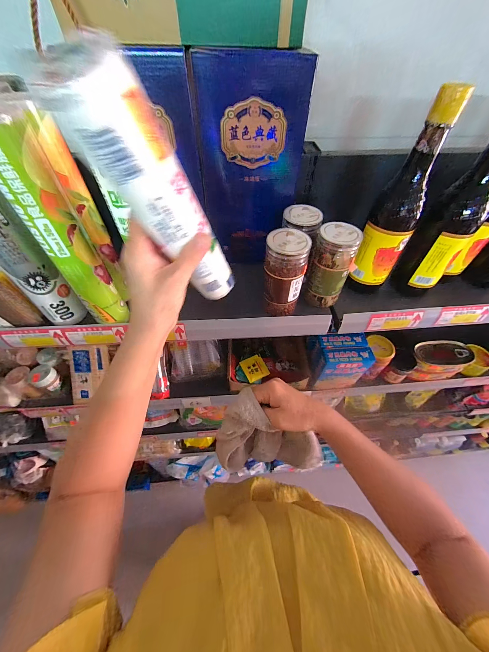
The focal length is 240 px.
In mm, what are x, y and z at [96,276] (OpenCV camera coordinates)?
(-183, -61, 299)

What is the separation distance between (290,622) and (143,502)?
140.3cm

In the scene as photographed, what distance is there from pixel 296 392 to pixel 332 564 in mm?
165

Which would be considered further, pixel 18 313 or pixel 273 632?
pixel 18 313

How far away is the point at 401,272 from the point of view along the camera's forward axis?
0.404 meters

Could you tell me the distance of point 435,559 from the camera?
10.53 inches

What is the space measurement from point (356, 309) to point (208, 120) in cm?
36.7

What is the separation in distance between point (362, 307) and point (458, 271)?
0.562 feet

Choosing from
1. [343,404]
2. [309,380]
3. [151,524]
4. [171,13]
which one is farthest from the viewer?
[151,524]

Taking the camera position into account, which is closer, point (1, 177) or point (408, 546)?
point (1, 177)

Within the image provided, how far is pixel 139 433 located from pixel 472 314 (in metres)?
0.530

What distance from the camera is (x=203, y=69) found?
0.267m

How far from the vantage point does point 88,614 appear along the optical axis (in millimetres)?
166

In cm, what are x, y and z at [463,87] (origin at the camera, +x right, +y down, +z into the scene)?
(21.6, -23.5, 23.0)

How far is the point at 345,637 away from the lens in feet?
0.539

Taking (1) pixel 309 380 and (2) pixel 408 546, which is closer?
(2) pixel 408 546

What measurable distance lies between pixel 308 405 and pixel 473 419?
1281 millimetres

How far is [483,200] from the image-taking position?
0.300m

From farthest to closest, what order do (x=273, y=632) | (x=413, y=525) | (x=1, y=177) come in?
(x=413, y=525)
(x=1, y=177)
(x=273, y=632)

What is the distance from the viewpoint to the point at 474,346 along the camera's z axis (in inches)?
25.54

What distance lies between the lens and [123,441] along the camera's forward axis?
0.279 metres

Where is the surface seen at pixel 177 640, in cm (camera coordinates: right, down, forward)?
(-4.5, 21.0, 16.6)

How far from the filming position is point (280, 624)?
0.172 metres
